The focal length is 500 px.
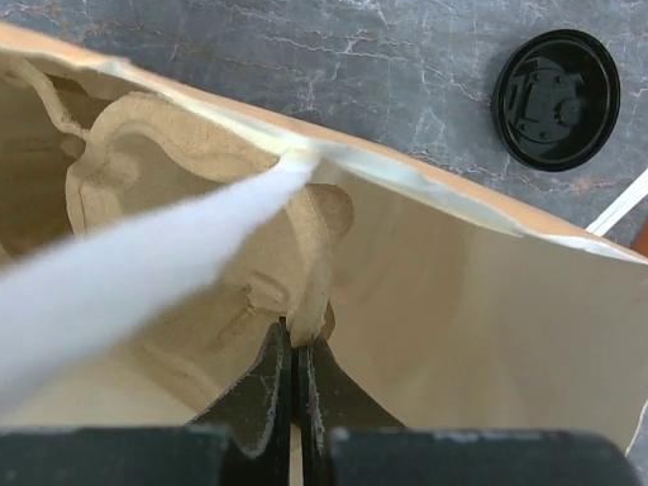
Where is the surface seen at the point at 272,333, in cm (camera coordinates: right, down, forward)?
(-1.4, 2.4, 13.2)

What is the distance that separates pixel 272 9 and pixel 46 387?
26.0 cm

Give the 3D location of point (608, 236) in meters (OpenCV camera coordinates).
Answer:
(0.214, -0.005, 0.379)

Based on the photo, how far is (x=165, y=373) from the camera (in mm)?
181

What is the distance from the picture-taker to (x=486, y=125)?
35.3cm

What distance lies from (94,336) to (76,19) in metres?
0.220

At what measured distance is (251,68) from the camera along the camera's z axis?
328 millimetres

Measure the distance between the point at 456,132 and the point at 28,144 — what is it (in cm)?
26.4

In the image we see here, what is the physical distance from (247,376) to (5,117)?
195mm

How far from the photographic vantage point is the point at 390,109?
0.344 metres

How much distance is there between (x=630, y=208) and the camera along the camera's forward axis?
375mm

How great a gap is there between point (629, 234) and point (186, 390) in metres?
0.354

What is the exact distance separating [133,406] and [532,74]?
321 millimetres

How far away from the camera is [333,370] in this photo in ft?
0.339

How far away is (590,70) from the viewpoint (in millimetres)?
342

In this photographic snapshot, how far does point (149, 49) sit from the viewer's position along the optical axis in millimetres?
318

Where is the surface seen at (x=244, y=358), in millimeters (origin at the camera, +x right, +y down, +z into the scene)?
(-28, 40, 170)

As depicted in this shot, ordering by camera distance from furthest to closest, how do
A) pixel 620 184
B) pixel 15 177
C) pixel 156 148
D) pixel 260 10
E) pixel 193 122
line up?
pixel 620 184 > pixel 260 10 > pixel 15 177 > pixel 156 148 > pixel 193 122

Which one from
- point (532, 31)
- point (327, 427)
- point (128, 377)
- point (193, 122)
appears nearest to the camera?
point (327, 427)

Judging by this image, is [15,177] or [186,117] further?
[15,177]

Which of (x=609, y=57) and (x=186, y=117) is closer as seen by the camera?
(x=186, y=117)

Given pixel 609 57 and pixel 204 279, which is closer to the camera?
pixel 204 279

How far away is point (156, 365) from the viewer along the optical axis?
18.3 centimetres
